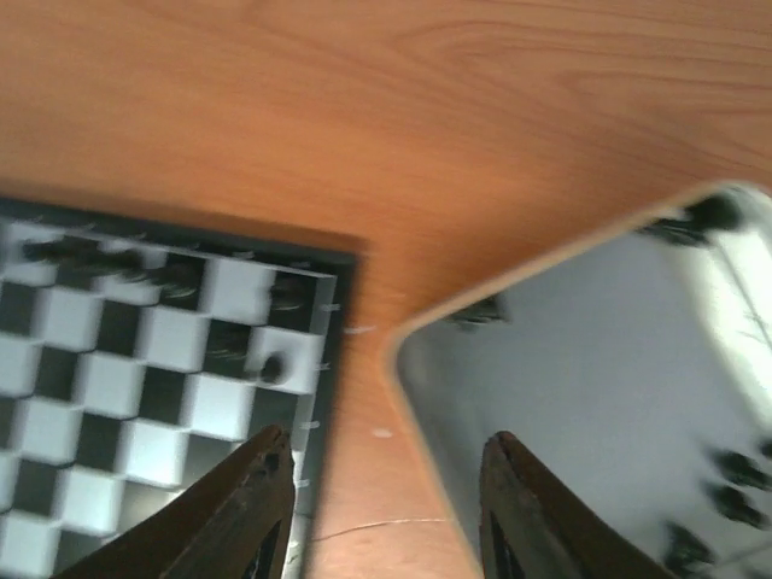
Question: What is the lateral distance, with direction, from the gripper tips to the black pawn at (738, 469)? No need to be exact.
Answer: Right: 18 centimetres.

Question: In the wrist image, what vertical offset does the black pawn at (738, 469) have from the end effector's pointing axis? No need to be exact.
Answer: Down: 12 centimetres.

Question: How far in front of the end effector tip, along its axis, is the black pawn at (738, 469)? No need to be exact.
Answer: Approximately 11 centimetres.

